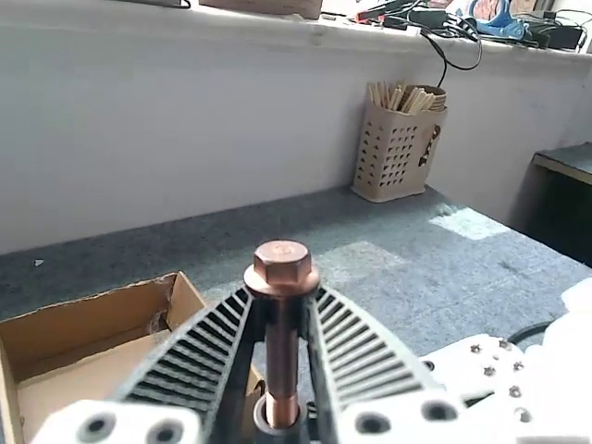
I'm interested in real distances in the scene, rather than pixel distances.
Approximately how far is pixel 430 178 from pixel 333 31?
0.442 meters

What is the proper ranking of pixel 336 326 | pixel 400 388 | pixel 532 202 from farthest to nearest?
pixel 532 202
pixel 336 326
pixel 400 388

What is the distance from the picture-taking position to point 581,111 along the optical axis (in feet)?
4.013

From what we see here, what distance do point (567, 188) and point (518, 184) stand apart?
232 mm

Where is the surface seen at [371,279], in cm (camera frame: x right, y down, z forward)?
(9.2, 7.1, 51.3)

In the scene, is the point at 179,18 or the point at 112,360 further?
the point at 179,18

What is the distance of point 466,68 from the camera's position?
30.15 inches

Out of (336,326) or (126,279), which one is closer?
(336,326)

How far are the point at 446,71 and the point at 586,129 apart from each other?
0.857 metres

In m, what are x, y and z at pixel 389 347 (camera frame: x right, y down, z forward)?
(0.021, 0.028, 0.094)

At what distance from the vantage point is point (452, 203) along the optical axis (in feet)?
2.509

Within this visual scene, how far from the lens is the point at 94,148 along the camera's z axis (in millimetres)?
470

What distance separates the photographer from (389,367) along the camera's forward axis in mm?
89

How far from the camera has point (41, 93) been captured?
416 mm

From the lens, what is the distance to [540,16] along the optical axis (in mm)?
978

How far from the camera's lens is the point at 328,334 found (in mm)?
101

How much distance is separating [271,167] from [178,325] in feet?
1.048

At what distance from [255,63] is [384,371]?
1.694 feet

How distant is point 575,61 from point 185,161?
1023 mm

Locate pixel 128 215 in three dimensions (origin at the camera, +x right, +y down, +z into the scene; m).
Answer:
(-0.213, -0.007, 0.531)

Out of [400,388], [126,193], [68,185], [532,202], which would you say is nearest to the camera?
[400,388]

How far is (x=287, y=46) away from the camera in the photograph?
1.832 ft
